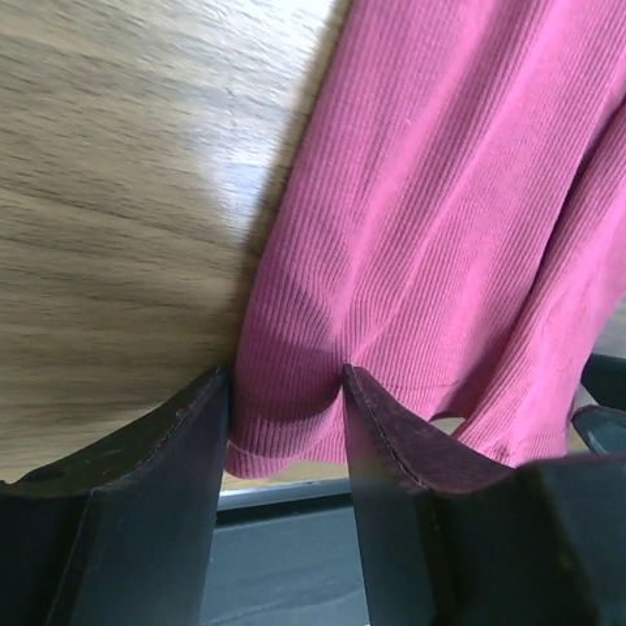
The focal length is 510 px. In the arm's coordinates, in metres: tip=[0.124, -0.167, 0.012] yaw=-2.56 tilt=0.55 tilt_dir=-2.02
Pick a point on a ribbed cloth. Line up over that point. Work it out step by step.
Ribbed cloth: at (502, 157)
Going straight down, the gripper lands at: (284, 375)
Offset right in the image: about 0.073 m
Offset up in the image: about 0.053 m
Image right, in the arm's axes = (cos(yaw), sin(yaw)) = (cos(-2.56), sin(-2.56)) = (-0.836, -0.549)
Image up, in the arm's axes = (-sin(yaw), cos(yaw)) = (0.549, -0.836)
Move = offset right * image right + offset up * image up = 0.073 * (-0.836, -0.549) + 0.053 * (0.549, -0.836) = (-0.032, -0.084) m
New position = tip + move = (0.124, -0.167) + (-0.032, -0.084) = (0.092, -0.251) m
Distance to move = sqrt((-0.032)^2 + (-0.084)^2) = 0.090 m
Lined up before the move (within 0.02 m)? 0.090 >= 0.02, so no
